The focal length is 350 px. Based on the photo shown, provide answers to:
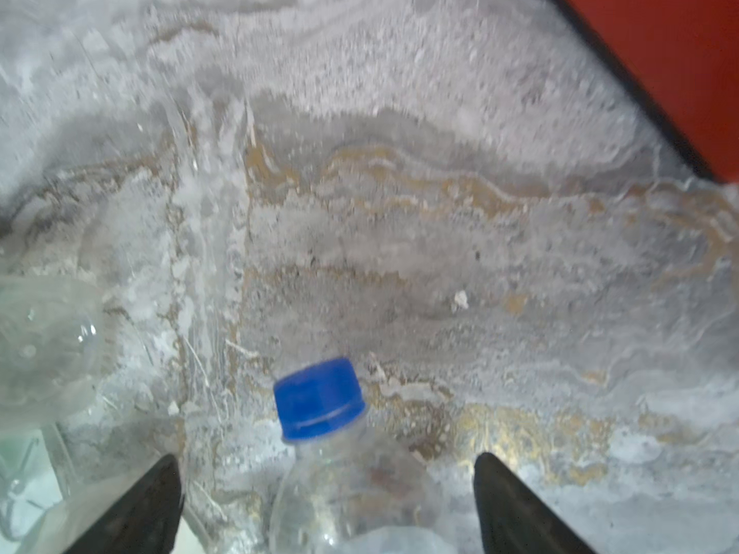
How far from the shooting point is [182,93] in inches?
6.38

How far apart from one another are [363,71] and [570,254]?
0.115 metres

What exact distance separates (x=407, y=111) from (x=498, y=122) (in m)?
0.038

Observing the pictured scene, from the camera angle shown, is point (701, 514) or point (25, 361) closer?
point (25, 361)

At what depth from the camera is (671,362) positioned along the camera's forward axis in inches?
5.72

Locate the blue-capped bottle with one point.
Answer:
(318, 398)

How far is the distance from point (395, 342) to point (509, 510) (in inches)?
3.02

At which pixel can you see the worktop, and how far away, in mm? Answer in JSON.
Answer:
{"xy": [444, 214], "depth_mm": 152}

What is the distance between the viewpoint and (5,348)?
0.376 feet

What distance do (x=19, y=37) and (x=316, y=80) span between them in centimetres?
17.7

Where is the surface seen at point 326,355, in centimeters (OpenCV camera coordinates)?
(-2.0, 3.3, 15.3)

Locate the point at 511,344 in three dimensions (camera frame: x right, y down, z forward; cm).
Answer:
(5.6, 2.6, 14.9)

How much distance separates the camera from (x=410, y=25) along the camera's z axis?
156 mm

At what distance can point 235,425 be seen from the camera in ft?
0.505

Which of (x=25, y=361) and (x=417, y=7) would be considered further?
(x=417, y=7)

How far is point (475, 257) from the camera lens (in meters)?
0.151

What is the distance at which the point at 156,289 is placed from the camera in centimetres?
15.9

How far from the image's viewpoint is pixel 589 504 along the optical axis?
0.475 ft
